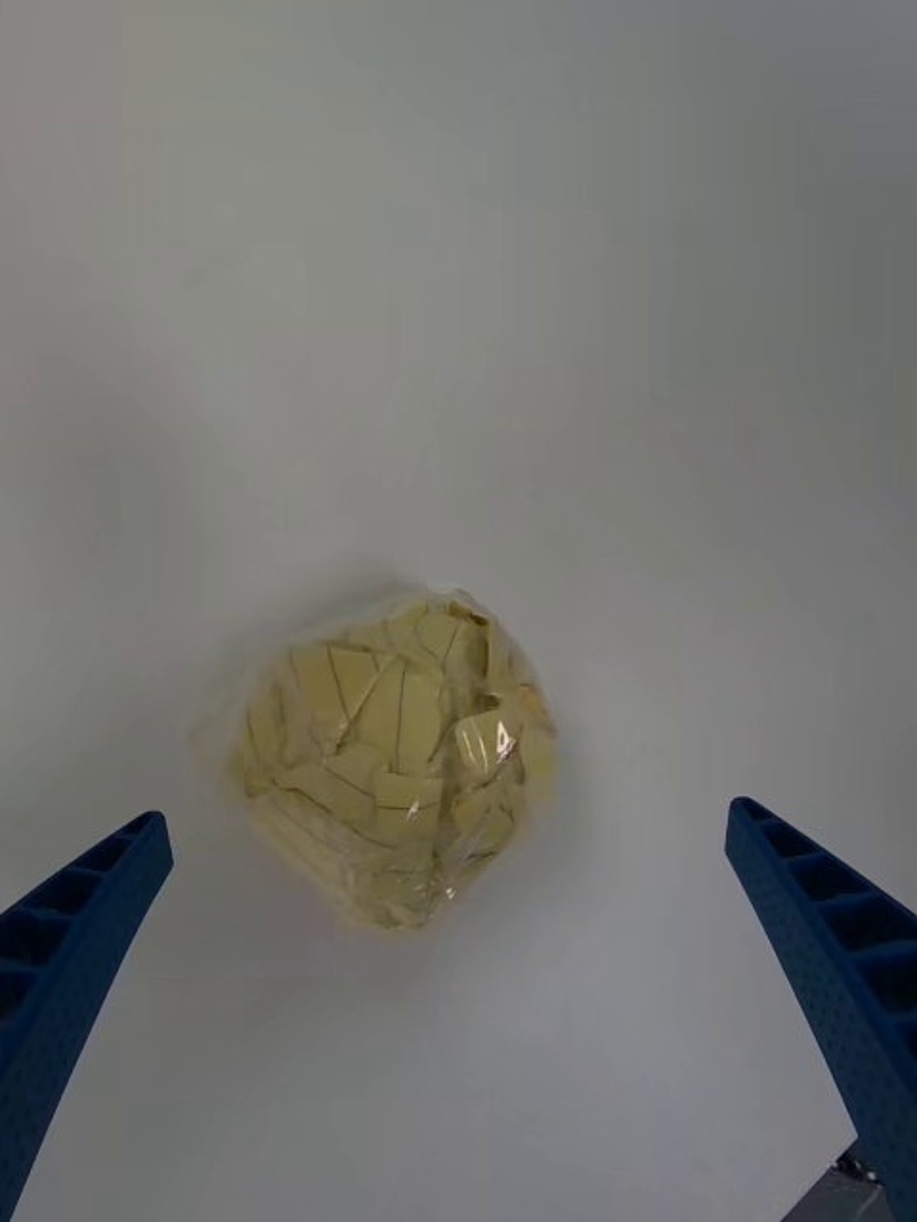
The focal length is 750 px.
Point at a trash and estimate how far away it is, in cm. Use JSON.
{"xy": [394, 755], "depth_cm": 13.0}
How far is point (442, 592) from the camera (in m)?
0.197
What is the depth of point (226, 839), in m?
0.182
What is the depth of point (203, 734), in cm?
18.4
